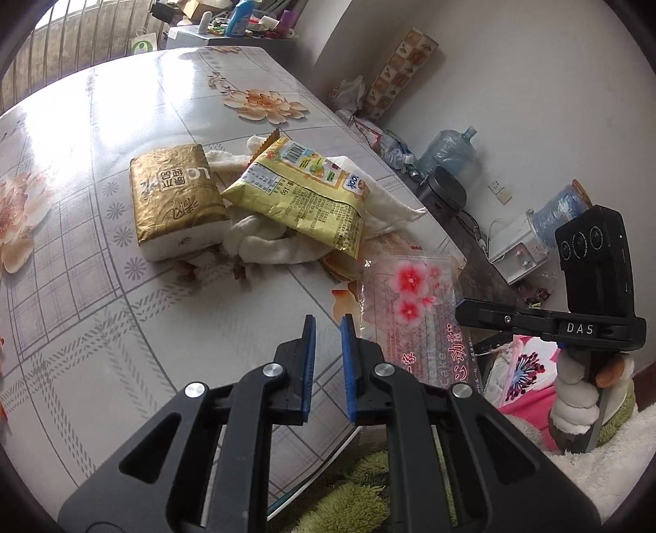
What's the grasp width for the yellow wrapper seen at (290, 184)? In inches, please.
roughly 3.6 in
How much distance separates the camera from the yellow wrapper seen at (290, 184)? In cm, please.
Somewhere near 17.1 cm.
